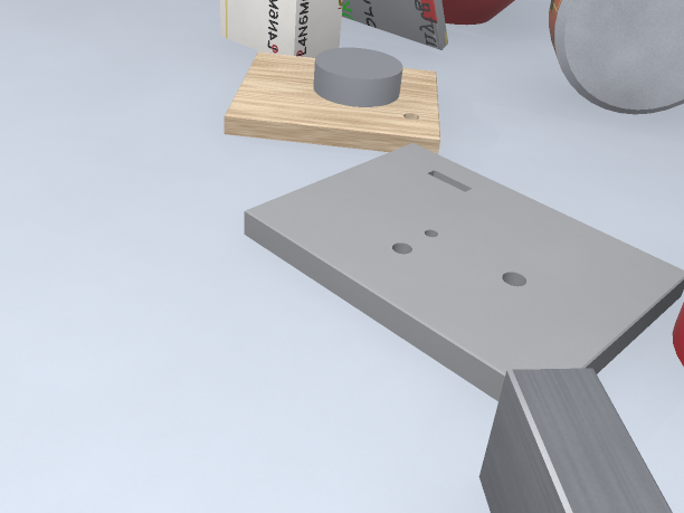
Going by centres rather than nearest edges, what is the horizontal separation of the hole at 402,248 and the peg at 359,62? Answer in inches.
5.1

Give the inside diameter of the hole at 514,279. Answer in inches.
0.3

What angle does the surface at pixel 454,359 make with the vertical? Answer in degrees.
0

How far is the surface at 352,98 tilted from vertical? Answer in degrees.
0

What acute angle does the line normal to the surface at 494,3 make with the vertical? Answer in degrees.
49

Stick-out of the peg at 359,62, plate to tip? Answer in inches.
0.5

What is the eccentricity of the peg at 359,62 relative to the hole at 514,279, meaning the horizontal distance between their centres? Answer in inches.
5.9

